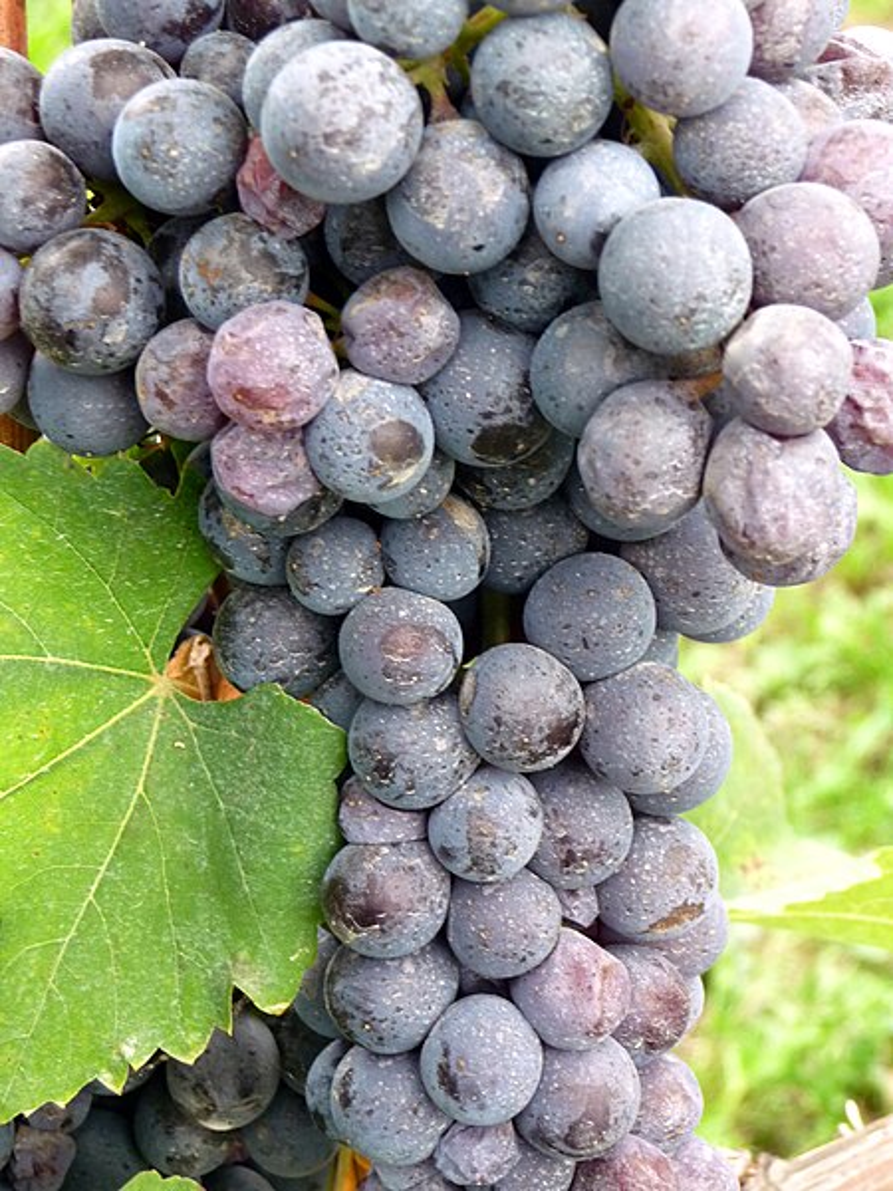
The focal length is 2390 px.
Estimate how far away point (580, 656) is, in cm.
26.5
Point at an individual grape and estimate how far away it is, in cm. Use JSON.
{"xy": [342, 122], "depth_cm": 22.7}
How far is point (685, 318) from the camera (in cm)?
22.8
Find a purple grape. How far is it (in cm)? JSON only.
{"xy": [810, 247], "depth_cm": 23.1}
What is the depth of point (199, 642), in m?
0.301
